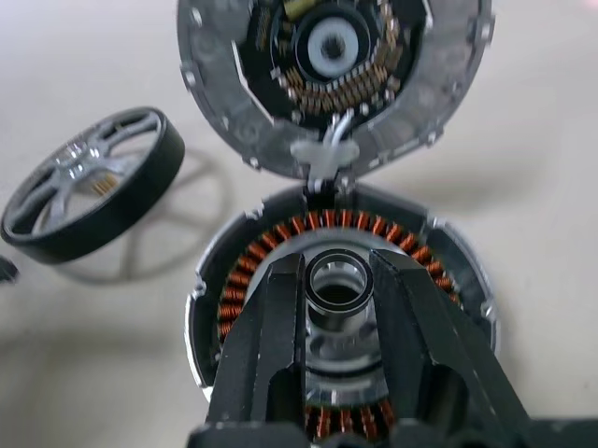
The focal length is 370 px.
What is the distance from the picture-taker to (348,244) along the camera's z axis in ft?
0.438

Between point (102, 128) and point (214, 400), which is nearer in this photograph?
point (214, 400)

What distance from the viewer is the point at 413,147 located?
5.19 inches

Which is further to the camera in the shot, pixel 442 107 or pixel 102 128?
pixel 102 128

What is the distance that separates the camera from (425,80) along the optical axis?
0.119 meters

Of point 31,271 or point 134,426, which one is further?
point 31,271

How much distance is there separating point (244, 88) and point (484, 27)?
0.248 ft

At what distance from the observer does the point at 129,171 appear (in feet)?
0.477

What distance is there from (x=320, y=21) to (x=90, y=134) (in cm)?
13.4

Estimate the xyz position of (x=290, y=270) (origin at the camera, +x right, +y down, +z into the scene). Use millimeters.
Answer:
(-1, 11, 88)

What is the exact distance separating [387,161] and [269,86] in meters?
0.050

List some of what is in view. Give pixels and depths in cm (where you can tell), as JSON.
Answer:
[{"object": "spoked rotor", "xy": [88, 187], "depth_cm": 15.3}, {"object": "small ring", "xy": [338, 296]}]

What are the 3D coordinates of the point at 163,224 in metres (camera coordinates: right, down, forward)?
(-0.064, 0.000, 0.181)

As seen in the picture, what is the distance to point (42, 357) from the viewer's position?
0.479ft

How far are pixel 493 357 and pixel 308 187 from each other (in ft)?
0.291

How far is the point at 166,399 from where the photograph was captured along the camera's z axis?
0.132m

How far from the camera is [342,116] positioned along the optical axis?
0.127 metres

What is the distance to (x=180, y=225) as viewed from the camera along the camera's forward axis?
0.589 feet
